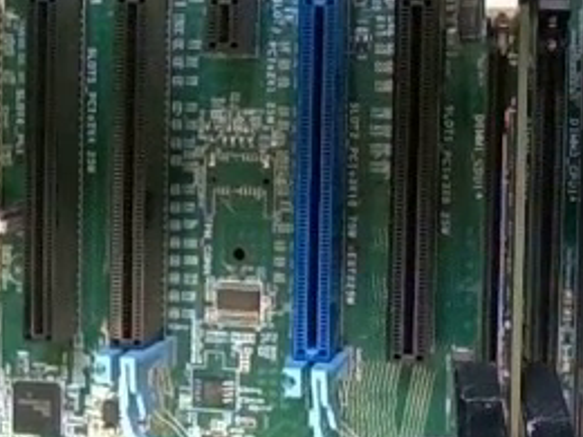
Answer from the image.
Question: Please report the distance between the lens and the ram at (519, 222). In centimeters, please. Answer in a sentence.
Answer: Seen from the camera, the ram at (519, 222) lies at a depth of 18.0 cm.

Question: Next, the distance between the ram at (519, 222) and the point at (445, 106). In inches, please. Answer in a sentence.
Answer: The direct distance between the ram at (519, 222) and the point at (445, 106) works out to 1.2 in.

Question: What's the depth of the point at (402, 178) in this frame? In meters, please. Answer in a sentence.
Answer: From the viewpoint of this photo, the point at (402, 178) is 0.186 m away.

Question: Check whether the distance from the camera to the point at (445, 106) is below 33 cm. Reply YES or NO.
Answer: YES

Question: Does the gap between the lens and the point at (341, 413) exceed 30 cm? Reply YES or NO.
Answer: NO

